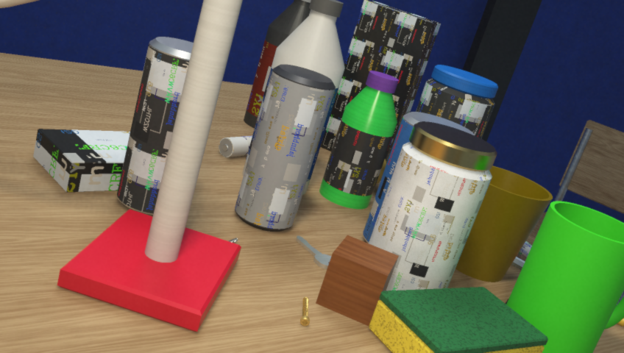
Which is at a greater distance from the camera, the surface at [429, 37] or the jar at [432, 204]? surface at [429, 37]
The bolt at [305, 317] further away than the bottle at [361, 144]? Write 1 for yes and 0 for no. 0
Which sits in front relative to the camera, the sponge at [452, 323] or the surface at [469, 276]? sponge at [452, 323]
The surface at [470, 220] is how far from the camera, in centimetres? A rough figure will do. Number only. 50
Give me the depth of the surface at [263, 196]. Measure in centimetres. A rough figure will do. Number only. 56
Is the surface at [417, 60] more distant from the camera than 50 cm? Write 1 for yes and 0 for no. 1
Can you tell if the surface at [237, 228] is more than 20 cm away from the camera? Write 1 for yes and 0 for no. 1
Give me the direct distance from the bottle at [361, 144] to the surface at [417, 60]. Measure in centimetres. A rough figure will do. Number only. 18
